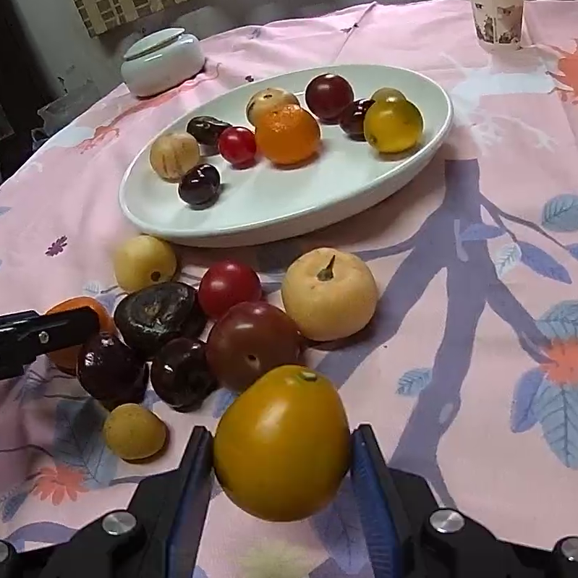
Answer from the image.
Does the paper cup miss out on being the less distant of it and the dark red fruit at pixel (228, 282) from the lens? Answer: Yes.
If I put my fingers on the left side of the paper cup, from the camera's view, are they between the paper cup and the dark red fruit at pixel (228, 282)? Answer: Yes.
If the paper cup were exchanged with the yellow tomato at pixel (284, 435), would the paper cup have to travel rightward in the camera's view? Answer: No.
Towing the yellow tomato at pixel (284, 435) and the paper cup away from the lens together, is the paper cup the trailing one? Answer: No.
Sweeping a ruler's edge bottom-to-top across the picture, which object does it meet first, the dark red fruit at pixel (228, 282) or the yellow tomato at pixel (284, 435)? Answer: The yellow tomato.
